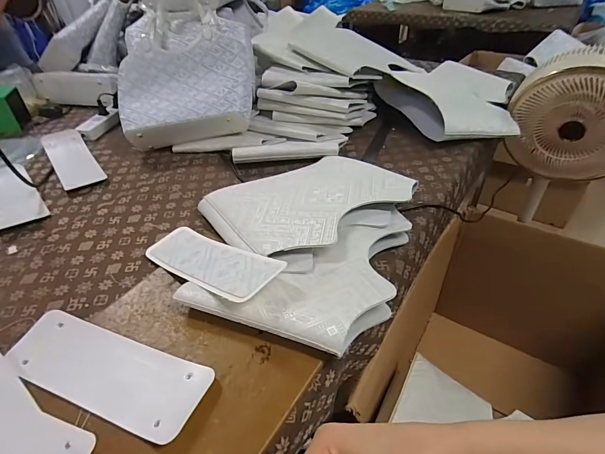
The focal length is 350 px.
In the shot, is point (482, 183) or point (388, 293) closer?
point (388, 293)

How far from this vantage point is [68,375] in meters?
0.42

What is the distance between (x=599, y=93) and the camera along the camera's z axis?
2.683ft

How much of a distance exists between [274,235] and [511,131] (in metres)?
0.64

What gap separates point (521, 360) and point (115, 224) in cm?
133.6

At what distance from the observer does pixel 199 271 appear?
1.671 ft

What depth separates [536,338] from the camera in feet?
4.02

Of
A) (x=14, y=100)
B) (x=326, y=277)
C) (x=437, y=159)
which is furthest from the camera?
(x=14, y=100)

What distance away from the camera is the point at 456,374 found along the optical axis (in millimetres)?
1343

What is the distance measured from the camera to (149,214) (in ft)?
2.25

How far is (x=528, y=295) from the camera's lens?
4.061 feet

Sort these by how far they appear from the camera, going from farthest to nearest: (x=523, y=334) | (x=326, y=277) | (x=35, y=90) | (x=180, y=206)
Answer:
1. (x=523, y=334)
2. (x=35, y=90)
3. (x=180, y=206)
4. (x=326, y=277)

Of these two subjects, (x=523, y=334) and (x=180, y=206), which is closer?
(x=180, y=206)

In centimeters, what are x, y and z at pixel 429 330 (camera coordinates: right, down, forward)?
(51.0, 41.5, 142.3)

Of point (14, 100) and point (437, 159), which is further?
point (14, 100)

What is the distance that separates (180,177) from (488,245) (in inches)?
44.36

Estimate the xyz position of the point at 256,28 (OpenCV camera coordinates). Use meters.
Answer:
(-0.184, -0.784, 1.403)

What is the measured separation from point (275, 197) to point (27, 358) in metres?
0.41

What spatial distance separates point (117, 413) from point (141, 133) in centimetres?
61.9

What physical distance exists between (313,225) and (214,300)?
19.1 centimetres

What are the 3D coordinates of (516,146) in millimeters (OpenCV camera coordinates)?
(594, -222, 985)

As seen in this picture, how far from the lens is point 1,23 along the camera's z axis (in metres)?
1.46

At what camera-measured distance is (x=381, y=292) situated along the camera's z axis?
17.63 inches
